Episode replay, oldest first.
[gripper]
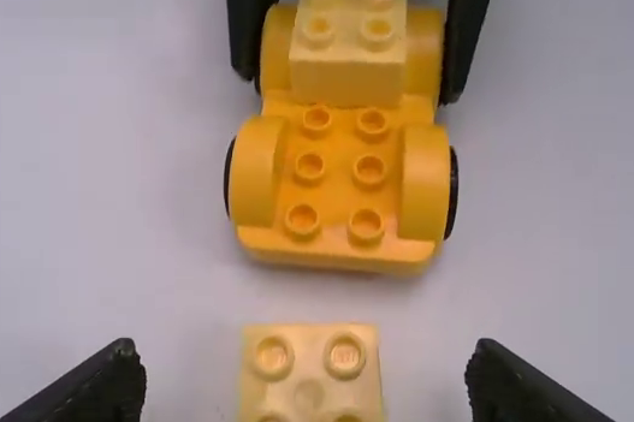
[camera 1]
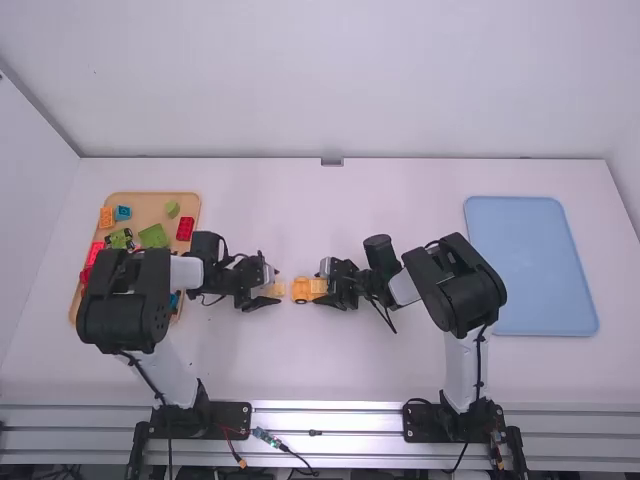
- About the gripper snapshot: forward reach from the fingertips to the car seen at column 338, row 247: 3 cm
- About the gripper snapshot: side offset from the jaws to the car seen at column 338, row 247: right by 1 cm
